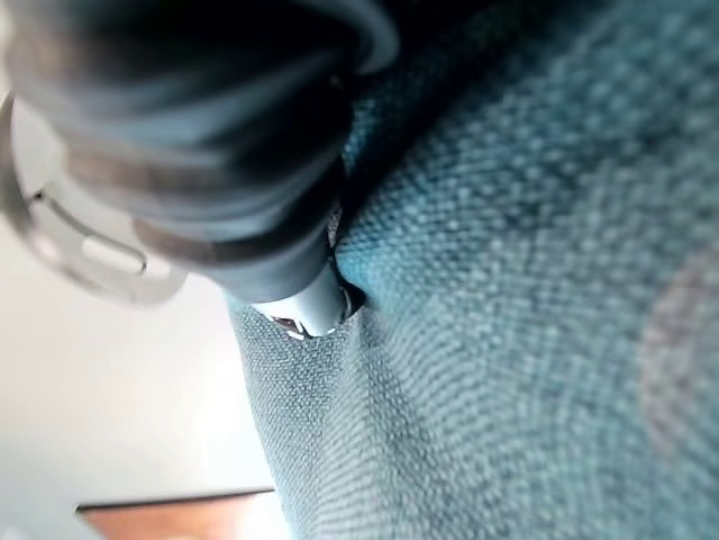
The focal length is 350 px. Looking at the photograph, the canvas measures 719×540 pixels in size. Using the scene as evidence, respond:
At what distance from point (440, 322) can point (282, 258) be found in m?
0.037

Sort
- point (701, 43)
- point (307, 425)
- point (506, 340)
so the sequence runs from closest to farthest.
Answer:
1. point (701, 43)
2. point (506, 340)
3. point (307, 425)

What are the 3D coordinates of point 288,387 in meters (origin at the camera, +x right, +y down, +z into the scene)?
(-0.020, 0.036, 0.128)

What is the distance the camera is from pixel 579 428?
60 millimetres

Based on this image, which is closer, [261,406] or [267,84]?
[267,84]

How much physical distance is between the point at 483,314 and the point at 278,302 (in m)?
0.050

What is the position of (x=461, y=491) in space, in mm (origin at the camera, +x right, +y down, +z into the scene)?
(25, 44, 77)

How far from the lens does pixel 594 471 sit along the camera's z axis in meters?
0.058

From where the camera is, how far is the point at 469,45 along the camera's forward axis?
6.0cm

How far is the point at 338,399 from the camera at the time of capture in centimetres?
10.8

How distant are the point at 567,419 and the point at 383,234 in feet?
0.161

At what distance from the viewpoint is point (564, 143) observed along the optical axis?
0.182 feet

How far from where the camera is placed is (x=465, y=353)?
0.074 metres

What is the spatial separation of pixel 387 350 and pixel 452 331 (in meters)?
0.023

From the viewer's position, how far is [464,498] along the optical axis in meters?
0.076

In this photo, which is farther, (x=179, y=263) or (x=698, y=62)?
(x=179, y=263)

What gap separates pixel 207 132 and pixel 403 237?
0.140 ft

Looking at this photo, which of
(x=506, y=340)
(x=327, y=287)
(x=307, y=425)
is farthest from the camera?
(x=307, y=425)

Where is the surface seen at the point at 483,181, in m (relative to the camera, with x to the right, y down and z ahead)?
(0.024, -0.018, 0.062)

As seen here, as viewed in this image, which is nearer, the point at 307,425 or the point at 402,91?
the point at 402,91

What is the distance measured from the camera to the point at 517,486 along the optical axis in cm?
6.8

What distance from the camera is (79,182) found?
0.194 ft

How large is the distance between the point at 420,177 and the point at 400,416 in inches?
2.25
